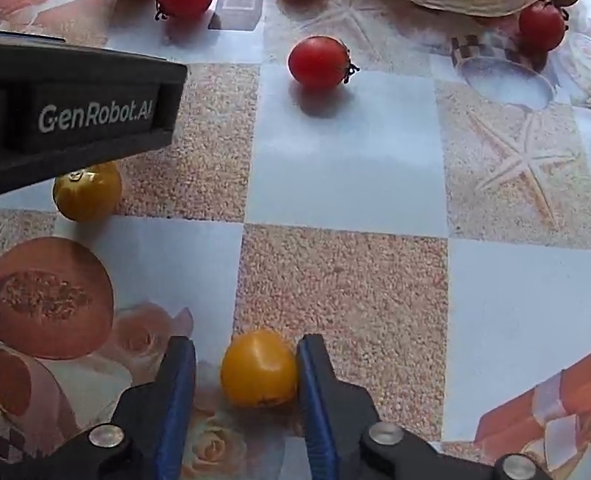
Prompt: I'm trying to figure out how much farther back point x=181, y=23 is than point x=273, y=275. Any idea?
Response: Around 0.03 m deeper.

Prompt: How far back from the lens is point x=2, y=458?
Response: It's about 0.11 m away.

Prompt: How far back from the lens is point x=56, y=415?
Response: Around 0.12 m.

